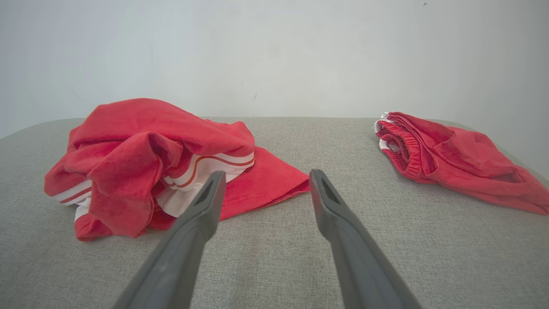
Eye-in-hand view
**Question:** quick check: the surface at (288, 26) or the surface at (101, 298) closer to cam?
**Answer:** surface at (101, 298)

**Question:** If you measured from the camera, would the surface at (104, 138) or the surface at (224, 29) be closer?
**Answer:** surface at (104, 138)

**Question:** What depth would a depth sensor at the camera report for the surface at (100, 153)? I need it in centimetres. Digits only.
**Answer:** 14.1

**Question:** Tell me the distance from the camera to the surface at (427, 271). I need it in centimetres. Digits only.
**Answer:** 16.0

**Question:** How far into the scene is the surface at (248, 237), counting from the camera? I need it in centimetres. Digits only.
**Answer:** 18.9

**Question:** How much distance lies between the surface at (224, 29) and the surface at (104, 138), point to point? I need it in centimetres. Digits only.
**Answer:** 46.8

